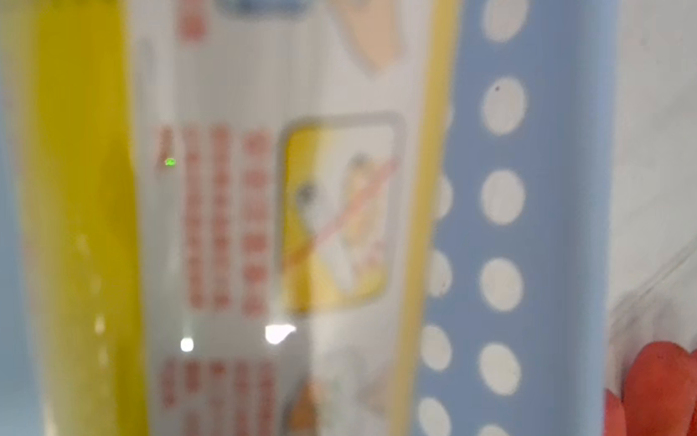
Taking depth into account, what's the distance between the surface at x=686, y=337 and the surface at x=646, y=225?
The actual distance between the surface at x=686, y=337 and the surface at x=646, y=225 is close to 5.8 centimeters.

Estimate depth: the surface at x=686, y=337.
The surface at x=686, y=337 appears at a camera distance of 28.7 centimeters.

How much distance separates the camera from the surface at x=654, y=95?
The surface at x=654, y=95 is at a depth of 26.2 centimeters.

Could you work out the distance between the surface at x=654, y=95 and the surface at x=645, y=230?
Measured point to point, the surface at x=654, y=95 and the surface at x=645, y=230 are 5.0 centimeters apart.

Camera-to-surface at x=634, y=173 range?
The distance from the camera to the surface at x=634, y=173 comes out to 25.7 centimeters.

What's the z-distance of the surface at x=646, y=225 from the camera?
Relative to the camera, the surface at x=646, y=225 sits at a depth of 26.4 centimeters.

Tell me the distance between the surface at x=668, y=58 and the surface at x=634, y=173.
The real-world distance between the surface at x=668, y=58 and the surface at x=634, y=173 is approximately 4.6 centimeters.

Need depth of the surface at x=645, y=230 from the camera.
Measured from the camera, the surface at x=645, y=230 is 26.4 centimeters away.

